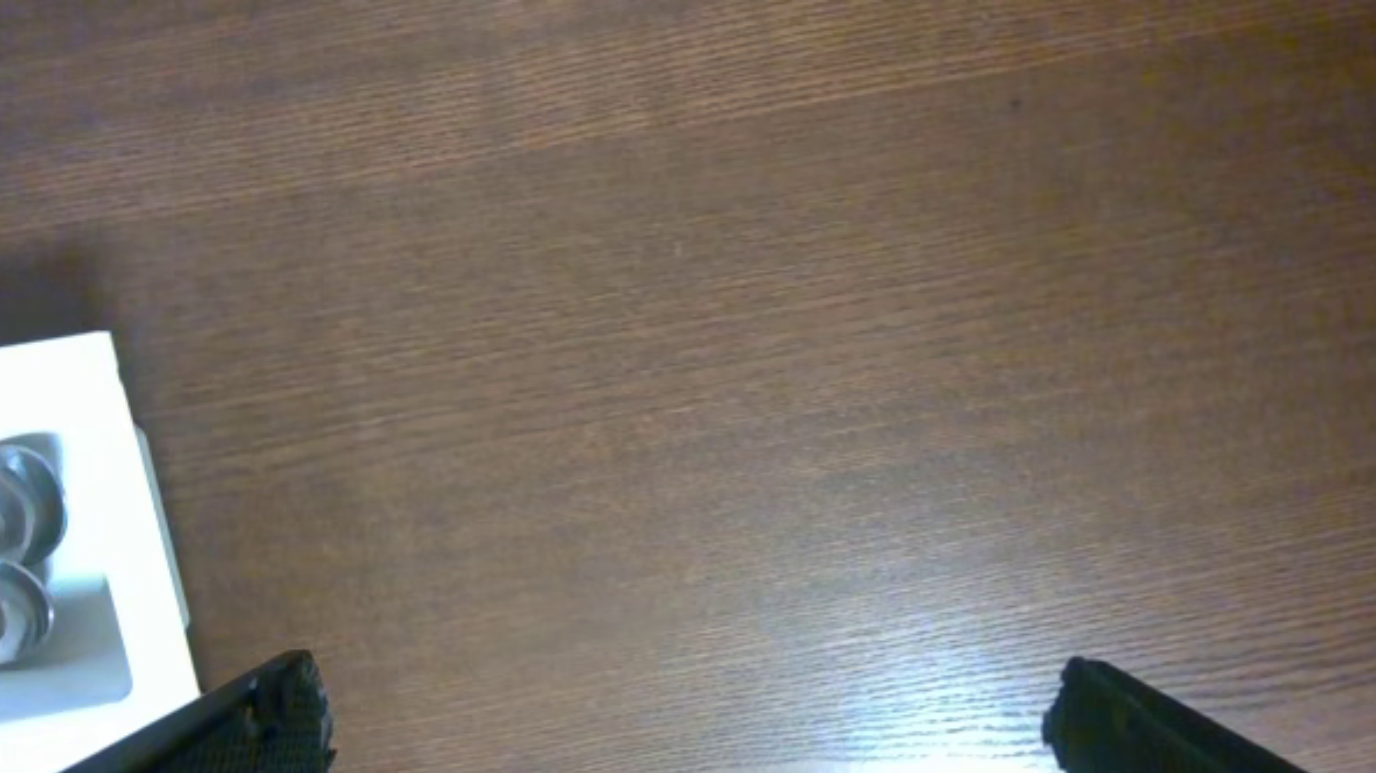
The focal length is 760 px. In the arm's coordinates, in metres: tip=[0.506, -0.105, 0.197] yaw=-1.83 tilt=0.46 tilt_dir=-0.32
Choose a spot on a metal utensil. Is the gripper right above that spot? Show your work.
Metal utensil: pixel (1, 597)
Spot straight below the gripper: (676, 520)
Offset right in the picture ≈ -0.224 m
Offset up in the picture ≈ -0.022 m
Picture right, in the arm's axes = (cos(yaw), sin(yaw)) = (cos(-1.83), sin(-1.83)) = (-0.256, -0.967)
Picture up, in the arm's axes = (-sin(yaw), cos(yaw)) = (0.967, -0.256)
Move = offset right · picture right + offset up · picture up = -0.224 · (-0.256, -0.967) + (-0.022) · (0.967, -0.256) = (0.036, 0.222) m
Target = tip + move = (0.506, -0.105) + (0.036, 0.222) = (0.542, 0.117) m
Length of the move = √(0.036² + 0.222²) = 0.225 m
Lined up (within 0.02 m)? 0.225 ≥ 0.02, so no
